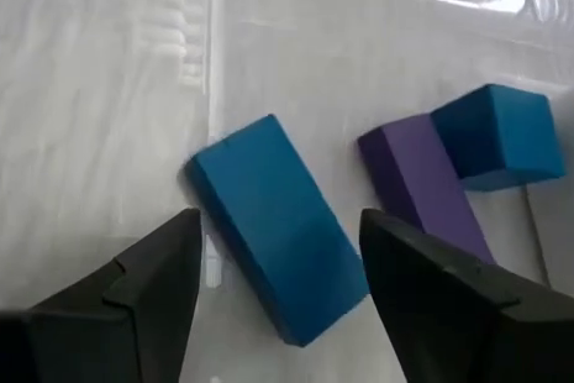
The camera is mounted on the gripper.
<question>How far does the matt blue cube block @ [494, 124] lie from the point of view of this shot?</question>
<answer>0.131 meters</answer>
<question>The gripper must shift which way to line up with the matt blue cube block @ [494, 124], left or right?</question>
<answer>right</answer>
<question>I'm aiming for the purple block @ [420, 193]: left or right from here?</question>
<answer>right</answer>
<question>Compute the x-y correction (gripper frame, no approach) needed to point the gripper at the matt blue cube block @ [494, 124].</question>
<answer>0.074 meters right, then 0.021 meters up</answer>
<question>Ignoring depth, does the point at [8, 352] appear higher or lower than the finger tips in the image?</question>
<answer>lower</answer>
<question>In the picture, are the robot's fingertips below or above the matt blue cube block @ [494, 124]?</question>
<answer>below</answer>
